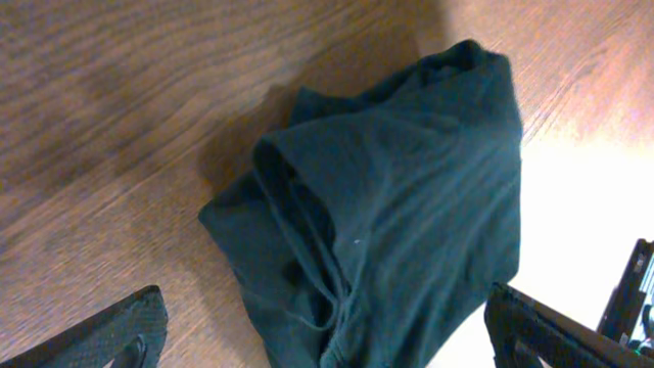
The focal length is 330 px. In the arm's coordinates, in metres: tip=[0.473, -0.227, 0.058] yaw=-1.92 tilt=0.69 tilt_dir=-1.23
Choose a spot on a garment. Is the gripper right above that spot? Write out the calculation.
Garment: pixel (414, 241)
Where the gripper would land: (261, 262)
Gap right in the image ≈ 0.077 m
Gap up in the image ≈ 0.002 m
Image right, in the arm's axes = (cos(yaw), sin(yaw)) = (cos(-1.92), sin(-1.92)) = (-0.342, -0.940)
Image up, in the arm's axes = (-sin(yaw), cos(yaw)) = (0.940, -0.342)
Move = gap right × image right + gap up × image up = 0.077 × (-0.342, -0.940) + 0.002 × (0.940, -0.342) = (-0.024, -0.073) m
Target = tip + move = (0.473, -0.227) + (-0.024, -0.073) = (0.449, -0.300) m
Length of the move = √((-0.024)² + (-0.073)²) = 0.077 m
Lined up (within 0.02 m)? 0.077 ≥ 0.02, so no
